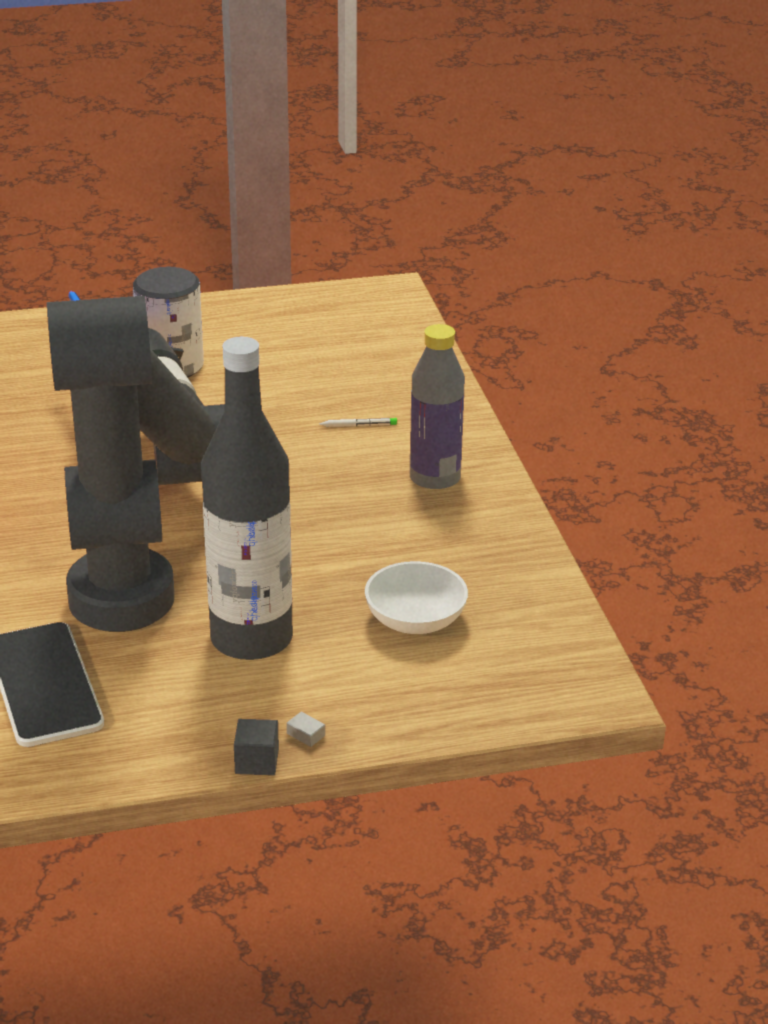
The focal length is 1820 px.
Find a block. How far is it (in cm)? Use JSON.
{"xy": [306, 729], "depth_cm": 154.5}
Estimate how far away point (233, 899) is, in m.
2.674
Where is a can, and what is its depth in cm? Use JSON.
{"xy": [174, 311], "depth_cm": 201.0}
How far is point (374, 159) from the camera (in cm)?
495.3
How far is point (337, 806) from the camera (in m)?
2.841
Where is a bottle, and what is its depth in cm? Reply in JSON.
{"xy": [247, 518], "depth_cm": 155.8}
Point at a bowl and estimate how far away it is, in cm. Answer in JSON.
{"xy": [416, 596], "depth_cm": 171.8}
